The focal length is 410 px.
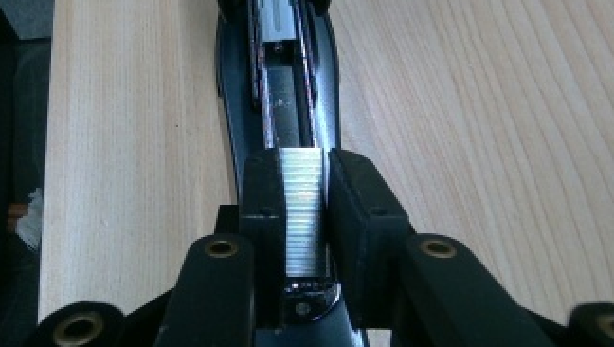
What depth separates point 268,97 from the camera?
14.2 cm

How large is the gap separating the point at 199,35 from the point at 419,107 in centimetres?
10.8

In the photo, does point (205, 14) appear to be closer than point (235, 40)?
No

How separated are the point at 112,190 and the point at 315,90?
94 mm

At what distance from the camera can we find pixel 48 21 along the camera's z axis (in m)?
0.88

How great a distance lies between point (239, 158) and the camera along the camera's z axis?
15.8 centimetres

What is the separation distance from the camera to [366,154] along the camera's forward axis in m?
0.18

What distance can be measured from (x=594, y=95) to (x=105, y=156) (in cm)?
21.7

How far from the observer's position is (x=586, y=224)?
175 mm

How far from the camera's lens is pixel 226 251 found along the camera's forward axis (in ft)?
0.23

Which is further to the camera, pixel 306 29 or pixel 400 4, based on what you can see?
pixel 400 4

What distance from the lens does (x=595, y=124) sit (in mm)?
189

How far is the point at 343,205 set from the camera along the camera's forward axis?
0.283 feet

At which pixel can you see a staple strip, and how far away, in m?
[304, 205], 0.101 m

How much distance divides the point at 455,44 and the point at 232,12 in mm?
107

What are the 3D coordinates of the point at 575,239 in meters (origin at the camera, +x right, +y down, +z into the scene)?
(0.105, 0.026, 0.173)

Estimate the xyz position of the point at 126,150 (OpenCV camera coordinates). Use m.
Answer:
(-0.078, -0.010, 0.171)

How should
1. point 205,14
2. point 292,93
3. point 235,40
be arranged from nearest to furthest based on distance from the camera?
point 292,93
point 235,40
point 205,14
